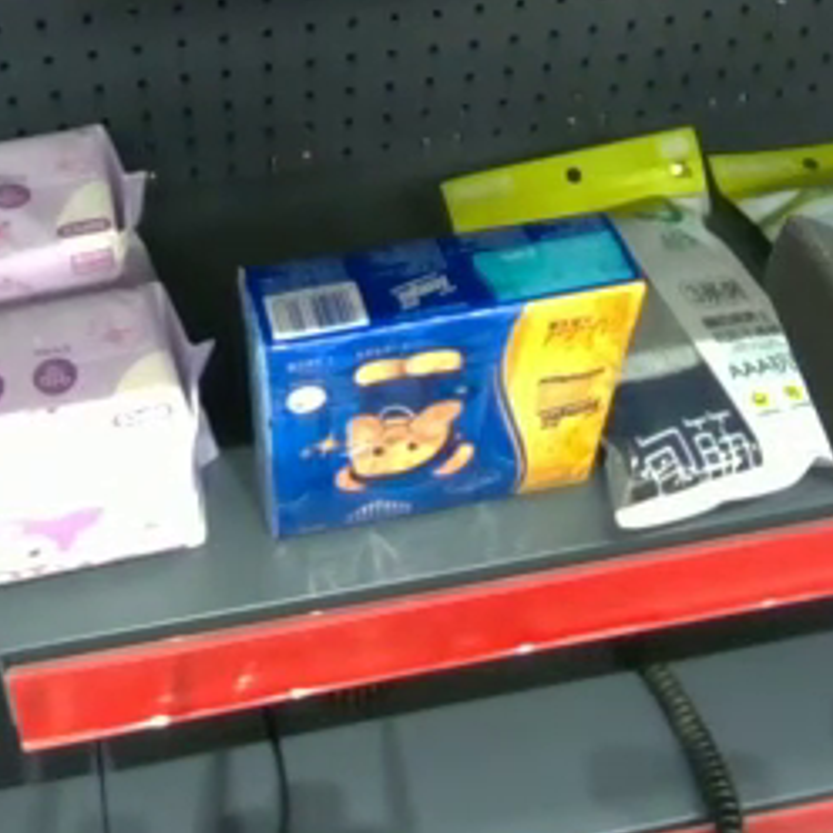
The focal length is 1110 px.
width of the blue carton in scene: 166 mm.
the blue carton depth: 463 mm.
